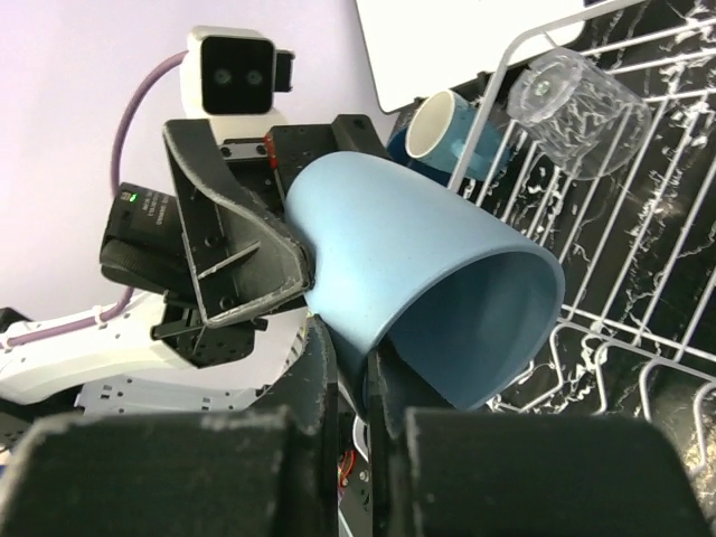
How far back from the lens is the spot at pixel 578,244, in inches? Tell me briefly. It's 15.8in away.
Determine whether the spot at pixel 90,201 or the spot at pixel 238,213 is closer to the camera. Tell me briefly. The spot at pixel 238,213, it seems.
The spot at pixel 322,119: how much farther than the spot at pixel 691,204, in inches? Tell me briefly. Looks like 18.2in.
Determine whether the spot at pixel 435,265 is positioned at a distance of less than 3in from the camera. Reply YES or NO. NO.
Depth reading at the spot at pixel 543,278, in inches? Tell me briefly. It's 5.7in away.
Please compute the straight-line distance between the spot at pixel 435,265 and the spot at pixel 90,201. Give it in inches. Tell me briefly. About 28.9in, straight-line.
